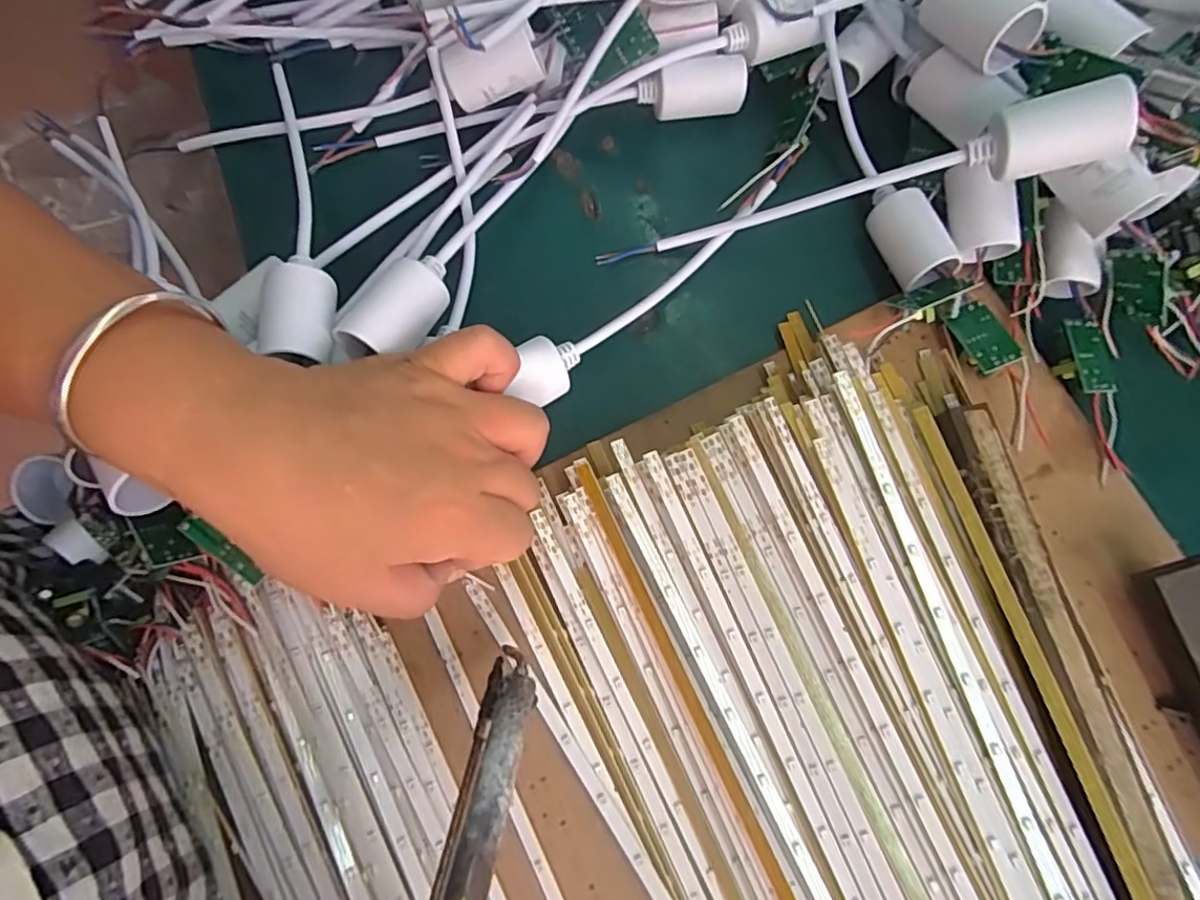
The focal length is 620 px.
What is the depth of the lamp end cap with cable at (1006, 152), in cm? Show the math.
Edge pixels: (598, 258), (1137, 108)
True span ≈ 24.6 cm
Apparent span = √((1137 − 598)² + (258 − 108)²) = 559 px
Distance from the camera = focal length × true span ÷ apparent span = 620 × 24.6 ÷ 559 = 27.3 cm
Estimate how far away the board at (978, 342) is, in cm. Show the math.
Edge pixels: (962, 304), (1010, 365)
True span ≈ 3.6 cm
Apparent span = √((1010 − 962)² + (365 − 304)²) = 78 px
Distance from the camera = focal length × true span ÷ apparent span = 620 × 3.6 ÷ 78 = 28.6 cm
